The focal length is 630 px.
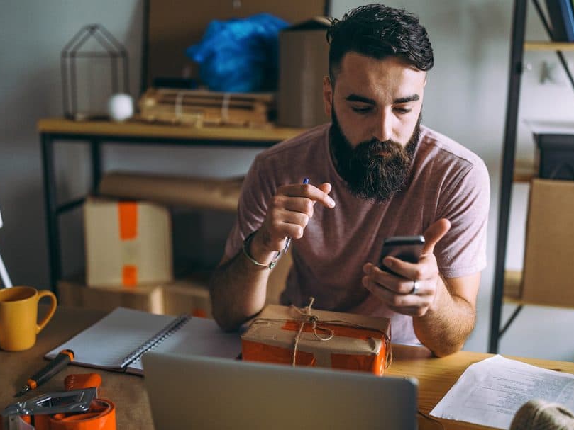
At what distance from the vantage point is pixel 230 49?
208 cm

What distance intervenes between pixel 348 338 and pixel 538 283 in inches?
47.0

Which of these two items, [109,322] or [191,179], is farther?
[191,179]

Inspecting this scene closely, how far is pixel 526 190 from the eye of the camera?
85.4 inches

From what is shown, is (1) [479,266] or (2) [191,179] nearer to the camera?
(1) [479,266]

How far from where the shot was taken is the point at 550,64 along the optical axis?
2.05 m

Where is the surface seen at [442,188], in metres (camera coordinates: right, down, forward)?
(0.29, -0.05, 1.18)

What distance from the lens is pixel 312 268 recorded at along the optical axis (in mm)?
1312

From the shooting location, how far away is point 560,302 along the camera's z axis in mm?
1883

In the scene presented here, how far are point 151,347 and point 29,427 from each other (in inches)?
11.2

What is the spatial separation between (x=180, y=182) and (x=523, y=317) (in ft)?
4.37

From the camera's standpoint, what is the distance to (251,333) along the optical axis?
3.07ft

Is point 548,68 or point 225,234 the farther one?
point 225,234

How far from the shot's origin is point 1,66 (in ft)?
8.48

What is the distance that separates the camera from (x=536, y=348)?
7.51 ft

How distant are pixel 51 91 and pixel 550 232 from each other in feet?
6.46

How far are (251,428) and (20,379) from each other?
0.48 metres

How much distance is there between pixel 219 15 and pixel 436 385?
1746 millimetres

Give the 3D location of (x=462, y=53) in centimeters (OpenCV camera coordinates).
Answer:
(59, -55, 212)

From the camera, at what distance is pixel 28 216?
2726 mm

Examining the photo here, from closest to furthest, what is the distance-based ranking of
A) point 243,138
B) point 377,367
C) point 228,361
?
point 228,361, point 377,367, point 243,138

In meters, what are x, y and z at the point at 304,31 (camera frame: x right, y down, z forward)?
(0.05, -0.55, 1.88)

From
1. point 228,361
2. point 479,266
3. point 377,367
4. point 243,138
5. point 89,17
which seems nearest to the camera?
point 228,361
